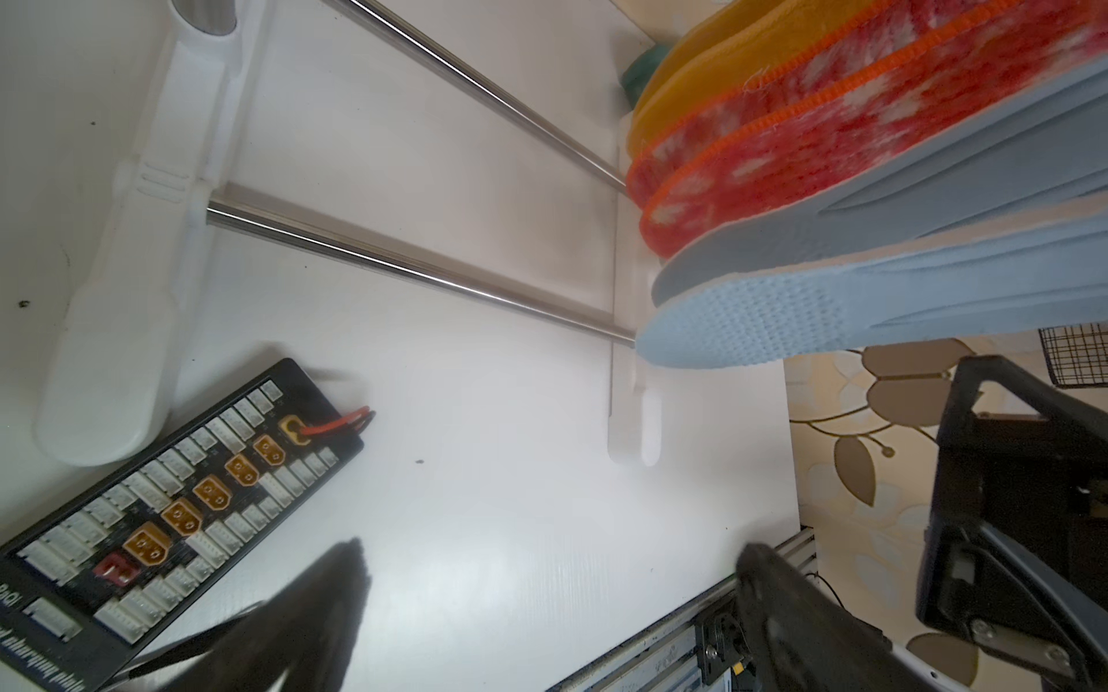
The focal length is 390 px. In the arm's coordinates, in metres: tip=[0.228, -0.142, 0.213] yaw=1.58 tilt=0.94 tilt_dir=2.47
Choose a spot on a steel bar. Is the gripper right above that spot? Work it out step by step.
Steel bar: at (567, 145)
Spot straight below the gripper: (347, 484)
Gap right in the picture: about 0.179 m
Gap up in the picture: about 0.311 m
Picture right, in the arm's axes = (cos(yaw), sin(yaw)) = (cos(1.58), sin(1.58)) = (-0.009, 1.000)
Picture up, in the arm's axes = (-sin(yaw), cos(yaw)) = (-1.000, -0.009)
Move = gap right * picture right + gap up * picture up = 0.179 * (-0.009, 1.000) + 0.311 * (-1.000, -0.009) = (-0.313, 0.176) m
Goal = tip + move = (0.228, -0.142) + (-0.313, 0.176) = (-0.085, 0.034) m
Distance to move = sqrt((-0.313)^2 + 0.176^2) = 0.359 m
Lined up (within 0.02 m)? 0.359 >= 0.02, so no
